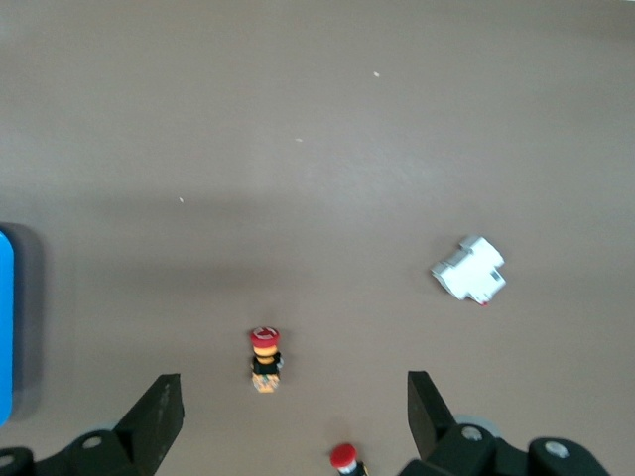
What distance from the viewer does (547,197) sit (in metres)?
0.52

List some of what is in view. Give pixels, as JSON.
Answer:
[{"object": "tray", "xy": [5, 327]}]

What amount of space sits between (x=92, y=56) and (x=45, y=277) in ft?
0.93

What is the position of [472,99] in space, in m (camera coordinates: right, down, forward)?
(0.198, -0.181, 0.493)

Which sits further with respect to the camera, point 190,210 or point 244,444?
point 244,444

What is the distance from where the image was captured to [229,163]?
19.06 inches

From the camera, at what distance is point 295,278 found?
1.672 feet

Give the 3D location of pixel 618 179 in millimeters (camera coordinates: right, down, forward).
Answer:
(408, -81, 519)

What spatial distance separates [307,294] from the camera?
1.685 ft

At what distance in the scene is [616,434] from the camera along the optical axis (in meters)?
0.57

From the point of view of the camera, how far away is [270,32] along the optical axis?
46.6 cm

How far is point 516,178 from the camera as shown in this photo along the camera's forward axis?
1.675 feet

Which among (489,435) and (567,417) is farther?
(567,417)

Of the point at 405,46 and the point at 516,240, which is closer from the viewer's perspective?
the point at 405,46

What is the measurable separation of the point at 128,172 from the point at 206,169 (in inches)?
3.82

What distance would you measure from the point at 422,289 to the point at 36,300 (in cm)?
50.6

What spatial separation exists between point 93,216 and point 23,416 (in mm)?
289

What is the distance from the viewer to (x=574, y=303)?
1.772ft
